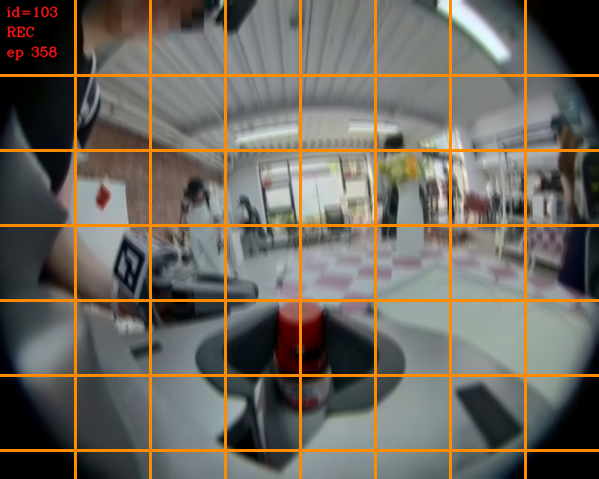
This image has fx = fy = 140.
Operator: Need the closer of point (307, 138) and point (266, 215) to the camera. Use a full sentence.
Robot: Between point (307, 138) and point (266, 215), the lens is nearest to point (307, 138).
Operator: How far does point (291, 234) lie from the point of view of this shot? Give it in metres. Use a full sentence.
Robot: The camera's distance to point (291, 234) comes out to 3.94m.
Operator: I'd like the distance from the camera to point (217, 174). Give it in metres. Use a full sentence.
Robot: From the lens, point (217, 174) is about 3.73m away.
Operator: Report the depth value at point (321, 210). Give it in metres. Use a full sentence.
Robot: Seen from the camera, point (321, 210) lies at a depth of 4.29m.
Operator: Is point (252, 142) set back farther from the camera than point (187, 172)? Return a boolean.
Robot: true
